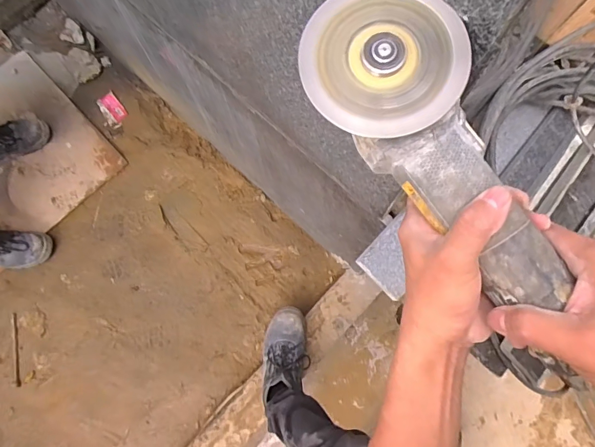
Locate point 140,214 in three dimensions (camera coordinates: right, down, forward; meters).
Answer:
(-0.521, -0.031, 1.338)

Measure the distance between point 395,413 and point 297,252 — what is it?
1.01 m

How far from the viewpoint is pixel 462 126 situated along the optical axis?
0.939 feet

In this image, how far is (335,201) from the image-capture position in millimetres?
808

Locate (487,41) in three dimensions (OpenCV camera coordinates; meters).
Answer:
(0.124, -0.118, 0.263)

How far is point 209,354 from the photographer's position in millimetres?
1216

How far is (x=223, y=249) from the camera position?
4.257 ft

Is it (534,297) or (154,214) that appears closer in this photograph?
(534,297)

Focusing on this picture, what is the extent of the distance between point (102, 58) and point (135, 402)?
1207 mm

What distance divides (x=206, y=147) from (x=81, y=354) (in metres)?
0.76

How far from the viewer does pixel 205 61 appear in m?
0.75

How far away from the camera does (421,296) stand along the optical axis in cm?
27.8

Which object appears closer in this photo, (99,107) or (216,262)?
(216,262)

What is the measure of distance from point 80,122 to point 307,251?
0.93 metres

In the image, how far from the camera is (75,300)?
127.1 centimetres

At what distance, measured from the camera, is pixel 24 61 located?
153.2 centimetres

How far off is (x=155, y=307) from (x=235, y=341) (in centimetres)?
27.4

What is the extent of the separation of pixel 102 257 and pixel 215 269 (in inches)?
14.72

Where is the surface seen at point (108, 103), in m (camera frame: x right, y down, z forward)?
(-0.678, -0.429, 1.450)

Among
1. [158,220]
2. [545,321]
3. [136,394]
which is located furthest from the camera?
[158,220]

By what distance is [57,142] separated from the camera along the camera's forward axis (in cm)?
138.7

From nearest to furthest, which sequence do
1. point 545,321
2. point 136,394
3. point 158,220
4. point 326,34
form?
point 545,321 → point 326,34 → point 136,394 → point 158,220

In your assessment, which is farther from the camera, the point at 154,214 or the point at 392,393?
the point at 154,214
